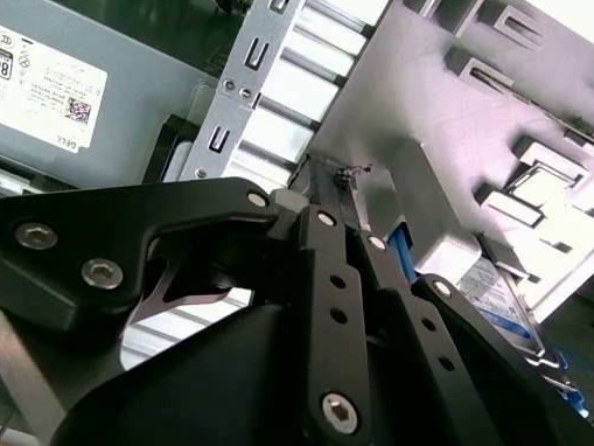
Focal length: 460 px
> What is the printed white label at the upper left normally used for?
It is normally used to identify a component and display its product information.
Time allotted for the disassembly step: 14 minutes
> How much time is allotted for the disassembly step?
14 minutes
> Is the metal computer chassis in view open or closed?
The chassis is open, with its interior exposed.
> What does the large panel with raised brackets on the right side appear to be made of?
Sheet metal
> how far is the spot at (413, 79) from the spot at (49, 79) in real life
Measure in centimeters. Tell me briefly.
Close to 24.4 cm.
> How much is the distance from the spot at (417, 211) to the spot at pixel (400, 95) in centimeters? Tell me briefly.
10.3 cm or so.
> What's the depth of the spot at pixel (400, 95) in this frame in centimeters? Tell me briefly.
Roughly 34.4 cm.
> Estimate depth: the spot at (417, 211). Measure in centimeters. Tell me briefly.
Somewhere near 29.1 cm.
